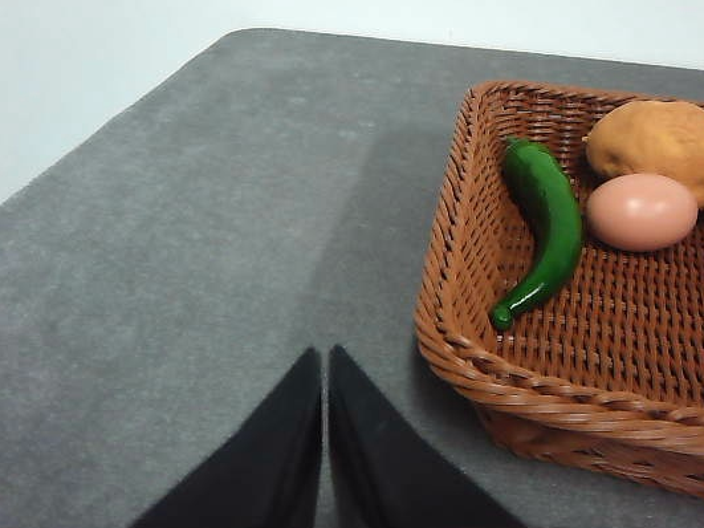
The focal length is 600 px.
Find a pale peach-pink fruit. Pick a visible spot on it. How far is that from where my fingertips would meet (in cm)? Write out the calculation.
Where the fingertips would meet: at (330, 364), depth: about 12.3 cm
Pale peach-pink fruit: at (641, 212), depth: about 32.4 cm
Forward = object depth - fingertip depth = 32.4 - 12.3 = 20.1 cm
Right of the fingertips: about 16.8 cm
Down from the fingertips: about -3.3 cm
Distance = sqrt(forward^2 + right^2 + down^2) = sqrt(20.1^2 + 16.8^2 + (-3.3)^2) = 26.4 cm
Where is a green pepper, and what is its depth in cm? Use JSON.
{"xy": [544, 226], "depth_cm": 32.9}
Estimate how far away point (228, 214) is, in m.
0.38
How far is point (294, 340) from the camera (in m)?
0.29
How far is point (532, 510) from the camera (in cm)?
22.0
